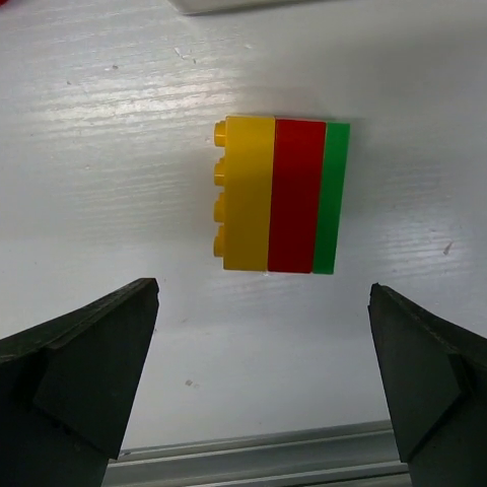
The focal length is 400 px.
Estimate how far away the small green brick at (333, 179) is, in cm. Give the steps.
Physical size ≈ 6.2 cm
Edges: (323, 273), (339, 123)
Size in pixels = sqrt((339 - 323)^2 + (273 - 123)^2) = 151 px
Depth = focal length * physical size / size in pixels = 400 * 6.2 / 151 = 16.4 cm
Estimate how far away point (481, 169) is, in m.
0.19
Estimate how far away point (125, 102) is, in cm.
17.6
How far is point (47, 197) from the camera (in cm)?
19.0
